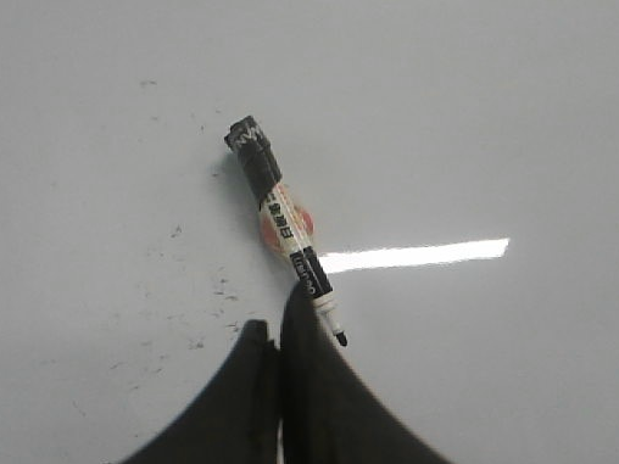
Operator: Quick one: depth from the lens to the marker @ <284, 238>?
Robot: approximately 33 centimetres
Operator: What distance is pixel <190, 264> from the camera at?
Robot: approximately 35 centimetres
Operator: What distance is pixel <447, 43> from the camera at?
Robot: approximately 37 centimetres
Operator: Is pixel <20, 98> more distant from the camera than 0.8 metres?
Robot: no
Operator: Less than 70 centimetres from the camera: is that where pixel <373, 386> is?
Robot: yes
